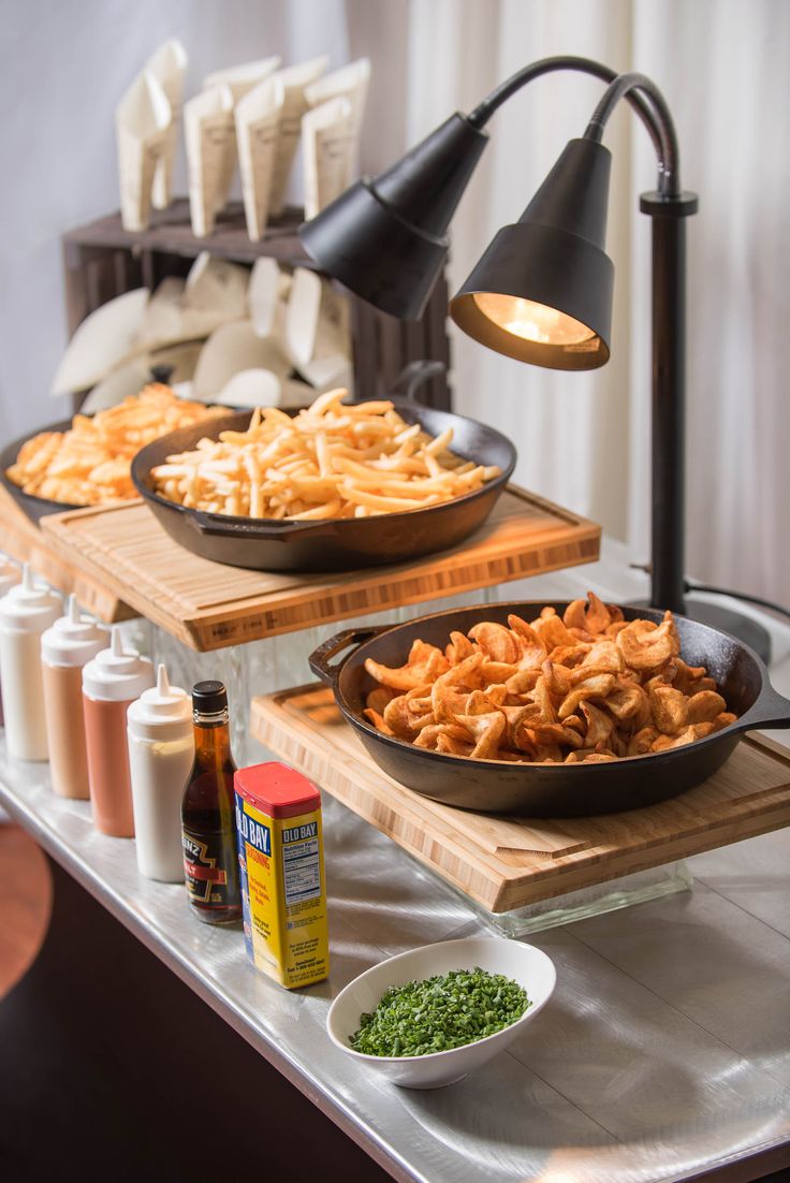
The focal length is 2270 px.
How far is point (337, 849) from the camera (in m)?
2.101
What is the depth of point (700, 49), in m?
2.872
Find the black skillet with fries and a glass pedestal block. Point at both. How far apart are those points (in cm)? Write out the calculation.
Black skillet with fries: pixel (326, 483), depth ≈ 214.8 cm
Glass pedestal block: pixel (587, 901), depth ≈ 197.0 cm
Gap in the image plane ≈ 43.6 cm
Depth gap = 214.8 − 197.0 = 17.8 cm
Distance = √(gap in the image plane² + depth gap²) = √(43.6² + 17.8²) = 47.1 cm
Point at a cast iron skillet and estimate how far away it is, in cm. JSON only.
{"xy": [330, 532], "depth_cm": 210.8}
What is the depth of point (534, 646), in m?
1.970
